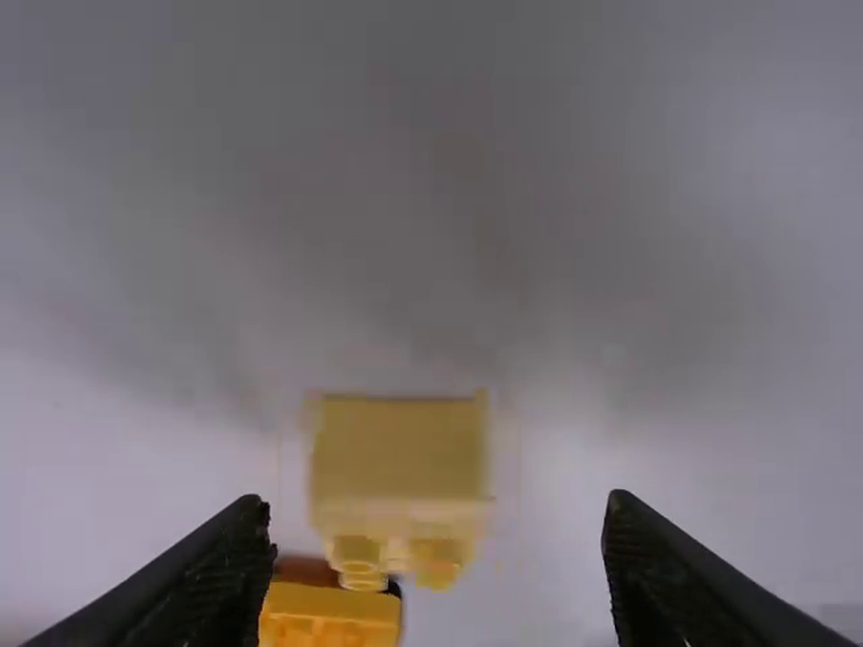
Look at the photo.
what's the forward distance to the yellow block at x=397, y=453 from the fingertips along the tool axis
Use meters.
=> The yellow block at x=397, y=453 is 0.005 meters ahead.
